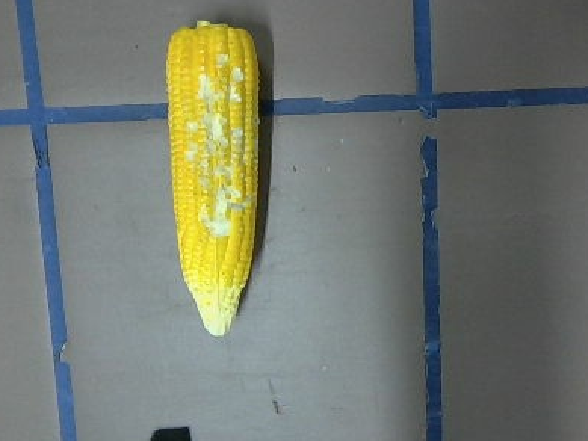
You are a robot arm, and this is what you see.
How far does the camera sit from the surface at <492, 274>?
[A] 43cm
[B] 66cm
[A]

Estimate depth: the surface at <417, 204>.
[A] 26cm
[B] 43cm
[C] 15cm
[B]

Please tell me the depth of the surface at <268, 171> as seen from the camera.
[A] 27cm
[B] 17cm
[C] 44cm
[C]

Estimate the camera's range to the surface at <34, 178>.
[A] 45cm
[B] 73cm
[A]

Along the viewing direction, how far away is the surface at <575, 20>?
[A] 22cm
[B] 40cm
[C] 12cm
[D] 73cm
[B]

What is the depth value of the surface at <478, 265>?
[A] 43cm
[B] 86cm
[A]

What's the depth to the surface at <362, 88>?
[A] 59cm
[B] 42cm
[B]

